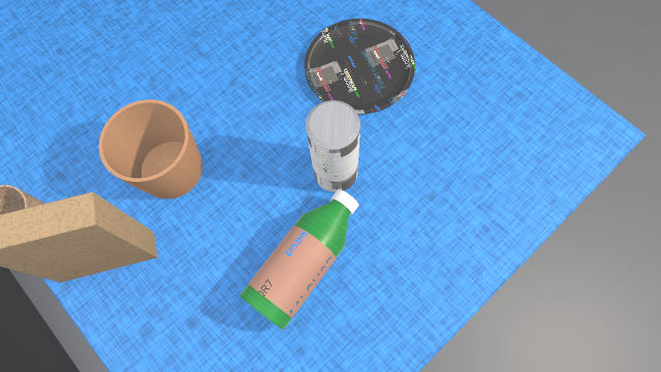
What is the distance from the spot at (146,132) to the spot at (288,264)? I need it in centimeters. 24.2
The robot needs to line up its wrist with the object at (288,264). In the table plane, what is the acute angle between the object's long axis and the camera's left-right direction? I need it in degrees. 54
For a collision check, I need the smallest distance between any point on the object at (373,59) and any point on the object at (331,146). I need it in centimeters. 5.1
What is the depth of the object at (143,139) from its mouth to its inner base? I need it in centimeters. 8.3
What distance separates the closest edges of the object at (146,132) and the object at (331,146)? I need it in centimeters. 12.9
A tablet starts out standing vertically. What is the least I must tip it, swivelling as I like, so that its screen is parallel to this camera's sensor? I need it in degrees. 70
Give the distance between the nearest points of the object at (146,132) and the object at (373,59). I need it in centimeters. 15.9
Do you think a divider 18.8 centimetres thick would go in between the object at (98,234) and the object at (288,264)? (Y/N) N
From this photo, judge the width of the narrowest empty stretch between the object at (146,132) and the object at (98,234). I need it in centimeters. 3.2
